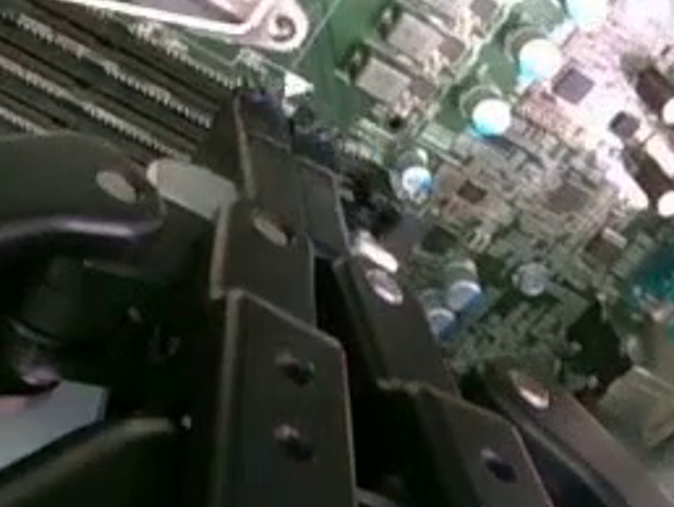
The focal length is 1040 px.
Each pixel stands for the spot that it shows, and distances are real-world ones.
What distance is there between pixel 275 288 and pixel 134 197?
1.8 cm

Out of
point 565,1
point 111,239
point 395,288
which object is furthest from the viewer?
point 565,1

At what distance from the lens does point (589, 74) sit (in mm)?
221

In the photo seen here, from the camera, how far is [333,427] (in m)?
0.089

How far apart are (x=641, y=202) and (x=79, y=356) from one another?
0.536 ft

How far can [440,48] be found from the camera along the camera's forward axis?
0.213m

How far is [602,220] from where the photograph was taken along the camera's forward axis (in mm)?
241

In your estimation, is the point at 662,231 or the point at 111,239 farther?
the point at 662,231

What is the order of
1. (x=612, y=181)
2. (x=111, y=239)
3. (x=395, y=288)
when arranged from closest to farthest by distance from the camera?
1. (x=111, y=239)
2. (x=395, y=288)
3. (x=612, y=181)

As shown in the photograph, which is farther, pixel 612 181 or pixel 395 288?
pixel 612 181

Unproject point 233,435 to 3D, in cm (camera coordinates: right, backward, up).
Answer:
(-0.8, -8.0, -1.4)

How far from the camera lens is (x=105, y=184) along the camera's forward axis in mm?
109

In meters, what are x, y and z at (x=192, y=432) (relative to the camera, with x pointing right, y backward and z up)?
(-0.012, -0.084, -0.015)

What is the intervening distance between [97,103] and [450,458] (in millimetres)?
139

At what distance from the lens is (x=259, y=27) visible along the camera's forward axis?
8.12 inches

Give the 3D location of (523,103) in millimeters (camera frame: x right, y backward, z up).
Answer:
(38, -223, 31)

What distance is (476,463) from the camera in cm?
9.5

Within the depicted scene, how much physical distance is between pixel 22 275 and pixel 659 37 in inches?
6.25

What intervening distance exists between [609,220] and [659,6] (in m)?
0.049

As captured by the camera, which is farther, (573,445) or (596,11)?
(596,11)

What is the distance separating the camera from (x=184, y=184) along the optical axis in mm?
130

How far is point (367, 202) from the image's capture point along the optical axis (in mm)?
219
